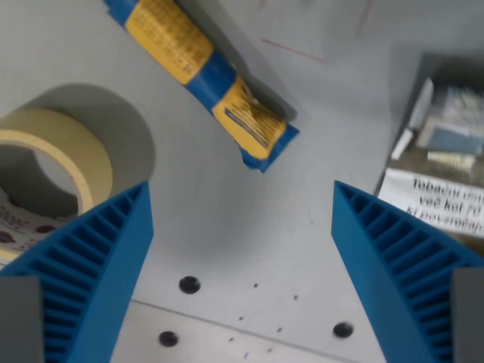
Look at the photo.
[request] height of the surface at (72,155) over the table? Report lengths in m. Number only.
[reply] 0.044
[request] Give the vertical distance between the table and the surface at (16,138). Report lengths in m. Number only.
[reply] 0.049
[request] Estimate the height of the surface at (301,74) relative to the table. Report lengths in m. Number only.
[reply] 0.000
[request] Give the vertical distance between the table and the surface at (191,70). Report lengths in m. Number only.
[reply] 0.033
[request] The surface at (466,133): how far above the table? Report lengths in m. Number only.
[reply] 0.029
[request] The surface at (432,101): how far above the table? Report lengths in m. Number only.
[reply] 0.027
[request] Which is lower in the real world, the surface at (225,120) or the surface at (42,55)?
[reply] surface at (42,55)
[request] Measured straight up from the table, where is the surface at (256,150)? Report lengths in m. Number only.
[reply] 0.030
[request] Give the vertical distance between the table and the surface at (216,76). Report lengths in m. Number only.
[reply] 0.031
